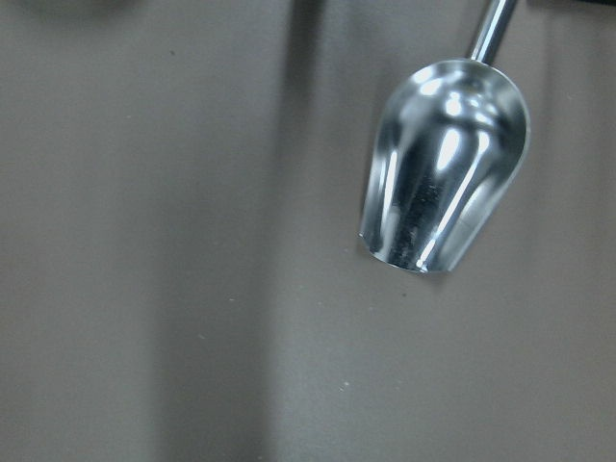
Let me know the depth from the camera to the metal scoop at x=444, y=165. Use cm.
30.5 centimeters

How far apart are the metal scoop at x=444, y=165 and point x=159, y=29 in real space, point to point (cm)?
23.4 centimeters

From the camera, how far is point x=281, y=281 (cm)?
33.8 centimeters

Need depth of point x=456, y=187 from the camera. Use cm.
30.7 centimeters

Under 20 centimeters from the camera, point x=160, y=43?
No

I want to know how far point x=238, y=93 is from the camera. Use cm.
33.6 centimeters

